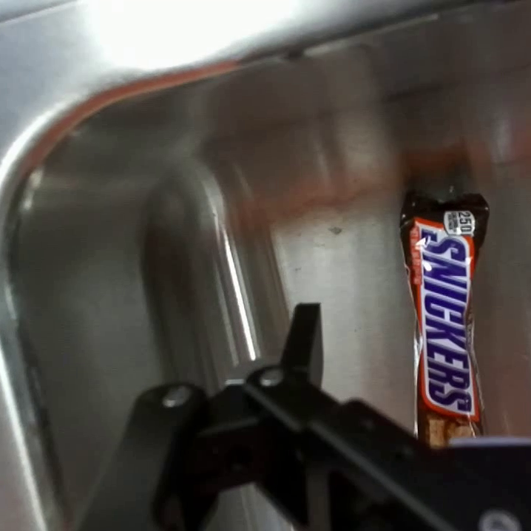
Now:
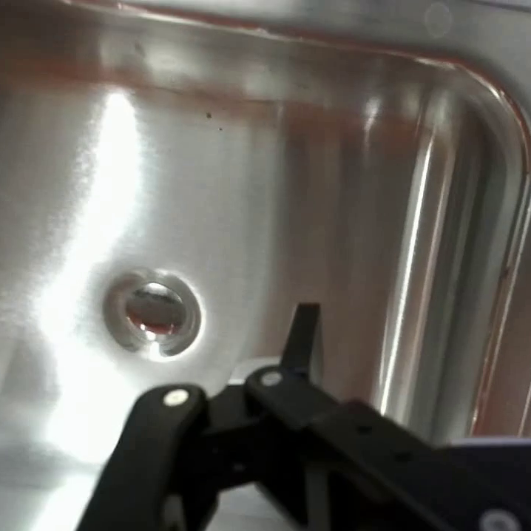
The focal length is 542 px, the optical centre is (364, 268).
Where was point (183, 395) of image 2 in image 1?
on the gripper
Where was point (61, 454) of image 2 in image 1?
out of view
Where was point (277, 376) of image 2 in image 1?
on the gripper
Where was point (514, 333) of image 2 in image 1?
out of view
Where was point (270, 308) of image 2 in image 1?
out of view
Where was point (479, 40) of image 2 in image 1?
out of view
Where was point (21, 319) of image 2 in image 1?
out of view
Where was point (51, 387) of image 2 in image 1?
out of view
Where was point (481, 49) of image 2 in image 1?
out of view
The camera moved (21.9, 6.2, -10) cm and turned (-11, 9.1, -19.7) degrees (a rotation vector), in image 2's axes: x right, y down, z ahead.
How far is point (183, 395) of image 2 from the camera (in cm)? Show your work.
Match in image 1: it moves with the camera, so can't triangulate
Depth ≈ 10.9 cm
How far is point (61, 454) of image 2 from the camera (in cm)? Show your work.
Match in image 1: out of view, so can't triangulate
Depth ≈ 38.7 cm
